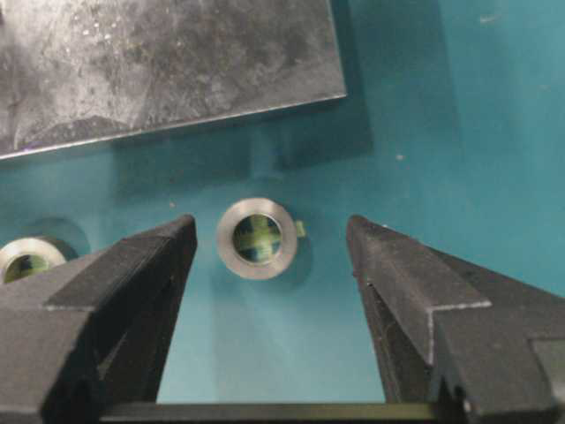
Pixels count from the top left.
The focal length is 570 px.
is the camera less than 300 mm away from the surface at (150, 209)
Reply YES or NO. YES.
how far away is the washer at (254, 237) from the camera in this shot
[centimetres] 18.4
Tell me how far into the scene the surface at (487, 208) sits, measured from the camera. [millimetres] 185
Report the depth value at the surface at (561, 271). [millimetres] 186
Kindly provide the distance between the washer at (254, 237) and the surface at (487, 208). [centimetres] 7.6
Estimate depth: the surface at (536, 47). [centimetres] 18.3
